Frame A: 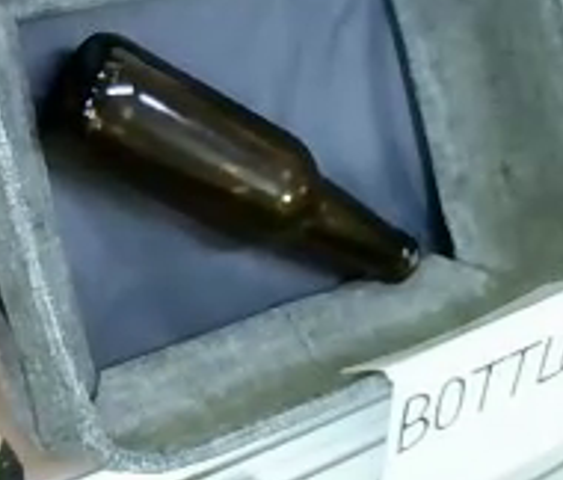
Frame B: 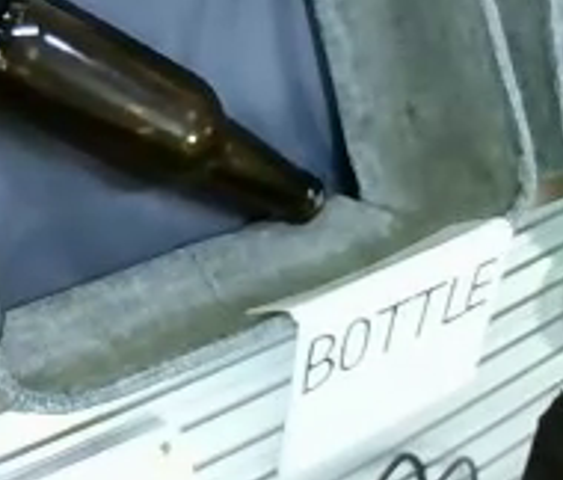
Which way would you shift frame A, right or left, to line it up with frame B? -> Left
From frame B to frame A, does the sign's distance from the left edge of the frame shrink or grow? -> Grow
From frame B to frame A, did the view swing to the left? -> Yes
